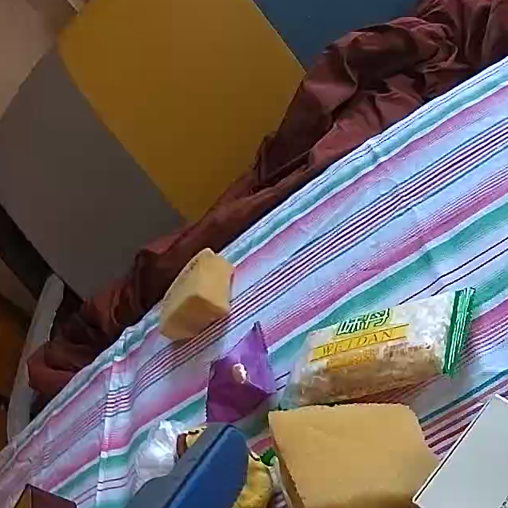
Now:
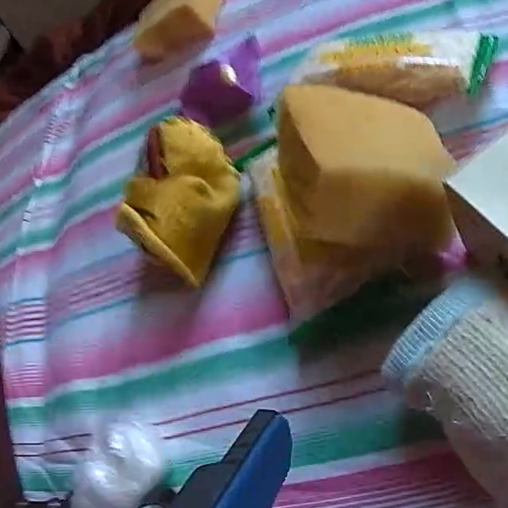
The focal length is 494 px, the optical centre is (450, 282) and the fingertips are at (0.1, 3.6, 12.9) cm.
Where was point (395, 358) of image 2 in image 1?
out of view
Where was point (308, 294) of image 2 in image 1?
out of view
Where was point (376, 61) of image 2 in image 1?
[359, 353]
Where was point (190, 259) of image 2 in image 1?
out of view
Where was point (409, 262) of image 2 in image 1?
out of view
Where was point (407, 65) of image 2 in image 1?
[386, 353]
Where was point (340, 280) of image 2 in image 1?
out of view
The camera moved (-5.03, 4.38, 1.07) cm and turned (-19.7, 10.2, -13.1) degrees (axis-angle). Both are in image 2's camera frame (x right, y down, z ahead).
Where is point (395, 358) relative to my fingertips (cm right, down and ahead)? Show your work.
Match in image 1: out of view, so can't triangulate
Estimated depth ≈ 16.3 cm
Right of the camera = (x - centre x) × depth / focal length = (395 - 450) × 16.3 / 494 = -1.8 cm
Down from the camera = (y - centre y) × depth / focal length = (358 - 282) × 16.3 / 494 = 2.5 cm
Offset = (right, down, depth) - fingertips = (-1.8, 2.5, 16.3) - (0.1, 3.6, 12.9) = (-1.9, -1.1, 3.4) cm
Between the fingers? no
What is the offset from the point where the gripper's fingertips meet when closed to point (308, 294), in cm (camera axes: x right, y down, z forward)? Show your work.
Match in image 1: out of view, so can't triangulate
Estimated depth ≈ 19.2 cm
Right of the camera ≈ -5.7 cm
Down from the camera ≈ 0.5 cm
Offset = (right, down, depth) - fingertips = (-5.7, 0.5, 19.2) - (0.1, 3.6, 12.9) = (-5.8, -3.1, 6.3) cm
Between the fingers? no
